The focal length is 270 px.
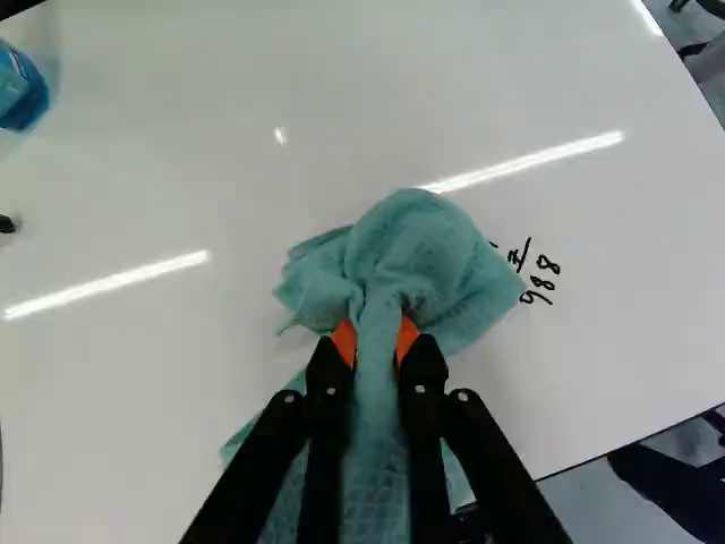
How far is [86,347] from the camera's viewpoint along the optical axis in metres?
0.207

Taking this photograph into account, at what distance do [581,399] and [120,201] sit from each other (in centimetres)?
40.0

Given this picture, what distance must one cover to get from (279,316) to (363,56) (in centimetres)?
24.6

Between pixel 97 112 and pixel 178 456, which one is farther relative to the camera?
pixel 97 112

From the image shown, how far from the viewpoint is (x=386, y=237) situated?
0.147 m

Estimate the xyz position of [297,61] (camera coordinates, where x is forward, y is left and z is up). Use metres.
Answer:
(0.246, 0.069, 0.204)

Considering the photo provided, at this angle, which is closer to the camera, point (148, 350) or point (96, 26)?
point (148, 350)

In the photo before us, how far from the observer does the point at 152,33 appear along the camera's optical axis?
0.256 metres

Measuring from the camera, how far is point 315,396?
0.359 feet

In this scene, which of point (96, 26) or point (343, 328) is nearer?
point (343, 328)

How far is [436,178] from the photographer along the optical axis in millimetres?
225

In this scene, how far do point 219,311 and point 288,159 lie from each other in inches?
5.42

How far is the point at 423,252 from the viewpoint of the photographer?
140 mm

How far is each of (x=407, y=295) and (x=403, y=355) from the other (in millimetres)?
32

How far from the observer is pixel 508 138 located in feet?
0.752

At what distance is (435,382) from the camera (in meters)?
0.111

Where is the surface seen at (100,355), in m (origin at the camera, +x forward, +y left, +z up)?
(0.206, 0.212, -0.056)

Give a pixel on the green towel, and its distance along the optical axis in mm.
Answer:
(412, 256), 140 mm
